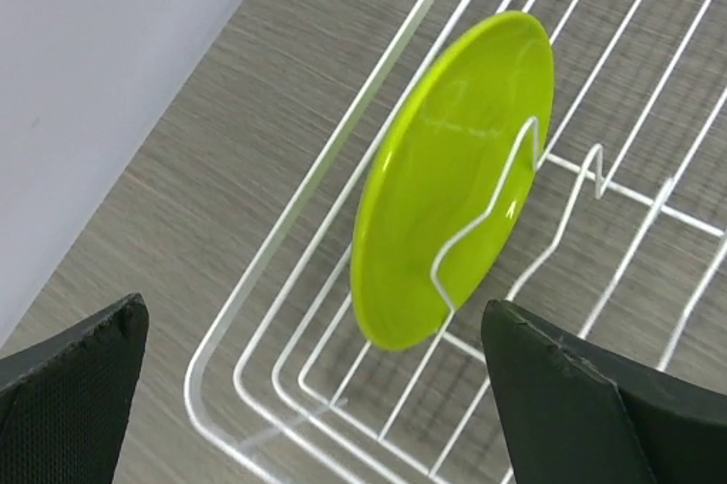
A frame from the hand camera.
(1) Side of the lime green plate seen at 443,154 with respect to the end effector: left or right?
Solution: right
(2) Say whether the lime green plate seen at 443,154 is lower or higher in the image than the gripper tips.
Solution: higher
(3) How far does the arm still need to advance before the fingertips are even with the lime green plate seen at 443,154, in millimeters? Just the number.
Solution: 80
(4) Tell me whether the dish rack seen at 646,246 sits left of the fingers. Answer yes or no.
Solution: no
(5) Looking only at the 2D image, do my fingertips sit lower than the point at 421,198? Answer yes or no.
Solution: yes
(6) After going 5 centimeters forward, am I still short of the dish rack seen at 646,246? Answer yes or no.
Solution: yes
